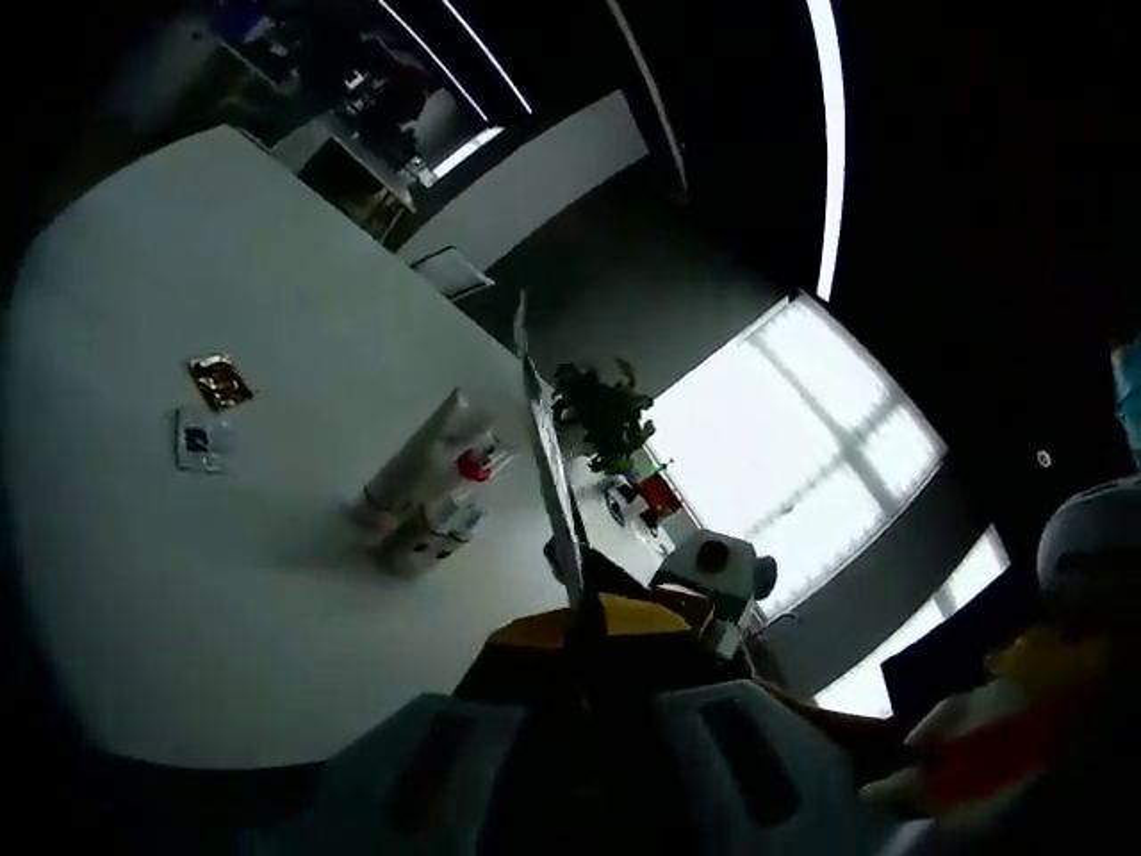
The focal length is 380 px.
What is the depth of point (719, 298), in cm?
274.5
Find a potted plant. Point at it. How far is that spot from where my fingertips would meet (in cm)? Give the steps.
Where the fingertips would meet: pixel (570, 572), depth ≈ 12.4 cm
Potted plant: pixel (596, 411), depth ≈ 111.1 cm
Forward = object depth − fingertip depth = 111.1 − 12.4 = 98.7 cm
Right of the fingertips ≈ 5.7 cm
Down from the fingertips ≈ -9.7 cm
Distance = √(forward² + right² + down²) = √(98.7² + 5.7² + (-9.7)²) = 99.3 cm
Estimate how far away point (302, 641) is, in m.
0.193
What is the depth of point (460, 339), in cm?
108.5
